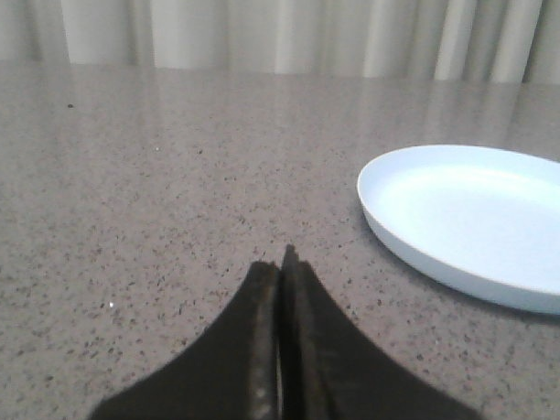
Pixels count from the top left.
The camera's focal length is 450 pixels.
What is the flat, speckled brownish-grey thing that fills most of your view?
It is a countertop or tabletop with a stone-like look.
Depth to pixel (x=84, y=220), please. Roughly is fine.
Around 285 mm
What's the distance to the plate seen at (x=479, y=222) from the camera position? Roughly is fine.
Around 300 mm
What's the camera's distance to pixel (x=453, y=67)? Roughly is fine.
Around 665 mm
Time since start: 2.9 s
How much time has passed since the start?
2.9 s
Range to pixel (x=132, y=265)? Roughly is fine.
Around 245 mm
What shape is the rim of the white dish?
Round or oval
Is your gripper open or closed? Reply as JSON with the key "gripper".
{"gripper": "closed"}
